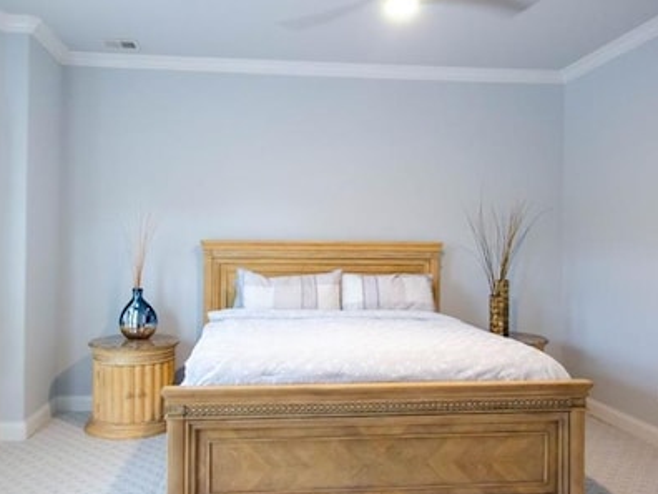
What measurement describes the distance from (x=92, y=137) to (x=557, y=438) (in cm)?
380

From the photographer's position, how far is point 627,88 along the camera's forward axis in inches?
157

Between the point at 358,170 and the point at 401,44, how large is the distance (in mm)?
1056

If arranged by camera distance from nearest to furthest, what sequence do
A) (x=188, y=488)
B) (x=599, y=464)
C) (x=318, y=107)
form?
(x=188, y=488), (x=599, y=464), (x=318, y=107)

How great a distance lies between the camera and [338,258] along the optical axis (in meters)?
4.42

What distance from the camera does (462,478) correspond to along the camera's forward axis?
99.5 inches

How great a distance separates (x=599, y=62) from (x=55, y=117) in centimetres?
418

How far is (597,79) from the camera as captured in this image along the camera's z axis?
4.32 m

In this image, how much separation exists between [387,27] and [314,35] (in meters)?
0.52

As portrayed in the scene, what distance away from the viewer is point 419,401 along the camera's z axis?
8.12 ft

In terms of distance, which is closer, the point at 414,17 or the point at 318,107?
the point at 414,17

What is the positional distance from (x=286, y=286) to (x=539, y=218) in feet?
7.52

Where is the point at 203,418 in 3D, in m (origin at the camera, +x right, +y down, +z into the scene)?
(-0.54, 0.73, 2.37)

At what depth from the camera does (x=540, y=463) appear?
8.43 feet

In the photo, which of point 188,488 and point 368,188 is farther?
point 368,188

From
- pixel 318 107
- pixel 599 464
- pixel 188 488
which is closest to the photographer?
pixel 188 488

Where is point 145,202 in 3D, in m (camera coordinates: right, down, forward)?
(-1.47, -0.36, 4.33)

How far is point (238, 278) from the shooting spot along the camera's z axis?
4.19 m

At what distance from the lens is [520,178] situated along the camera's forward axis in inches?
187

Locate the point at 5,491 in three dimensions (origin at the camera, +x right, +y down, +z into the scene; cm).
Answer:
(-171, 129, 288)

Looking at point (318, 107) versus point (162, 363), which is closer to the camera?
point (162, 363)

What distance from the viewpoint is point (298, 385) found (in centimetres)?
242

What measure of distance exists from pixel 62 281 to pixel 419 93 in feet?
10.7
